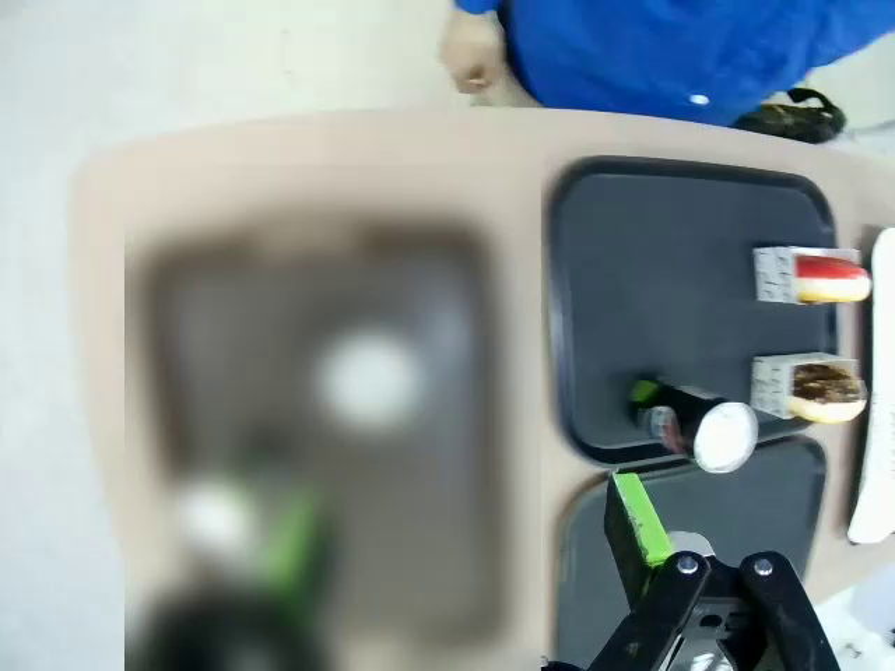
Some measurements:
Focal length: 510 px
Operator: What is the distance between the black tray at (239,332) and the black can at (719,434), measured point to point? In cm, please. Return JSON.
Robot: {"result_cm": 36.6}
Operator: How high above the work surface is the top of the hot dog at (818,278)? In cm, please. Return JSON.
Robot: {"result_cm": 9.6}
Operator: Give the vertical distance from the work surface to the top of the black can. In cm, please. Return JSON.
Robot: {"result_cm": 11.7}
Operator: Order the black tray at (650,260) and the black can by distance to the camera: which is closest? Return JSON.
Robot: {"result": "black can"}
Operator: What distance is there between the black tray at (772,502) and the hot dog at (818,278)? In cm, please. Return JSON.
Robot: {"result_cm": 25.8}
